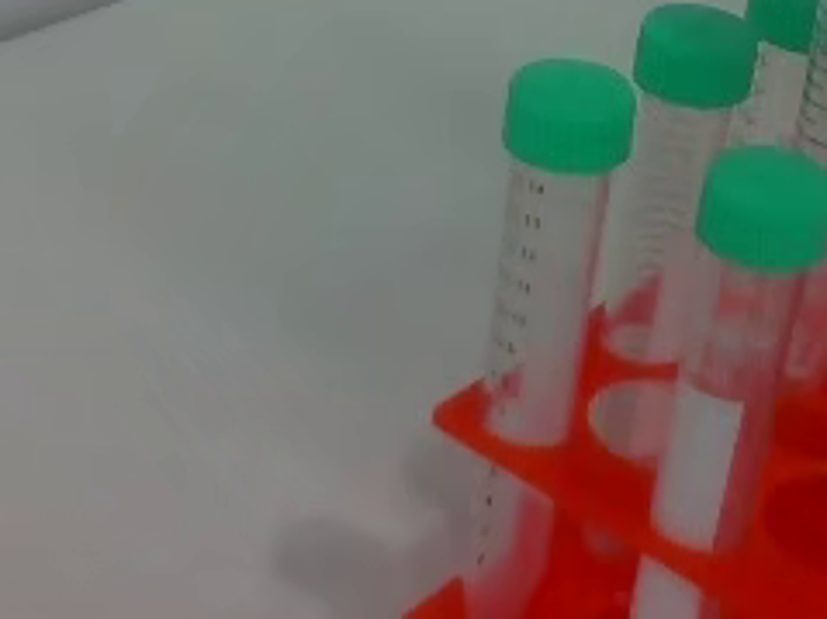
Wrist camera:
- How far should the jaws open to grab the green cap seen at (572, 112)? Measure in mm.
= 20
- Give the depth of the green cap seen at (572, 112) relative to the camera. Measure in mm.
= 325
